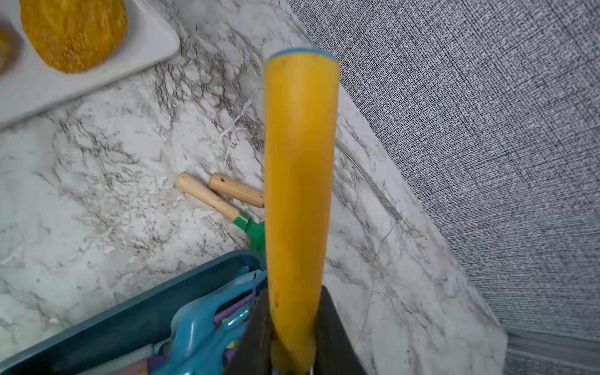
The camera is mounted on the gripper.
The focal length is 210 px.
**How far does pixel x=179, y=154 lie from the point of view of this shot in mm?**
Approx. 306mm

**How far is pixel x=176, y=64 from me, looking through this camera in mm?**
Approx. 354mm

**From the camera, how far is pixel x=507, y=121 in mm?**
Approx. 390mm

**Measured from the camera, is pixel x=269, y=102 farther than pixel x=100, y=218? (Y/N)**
N

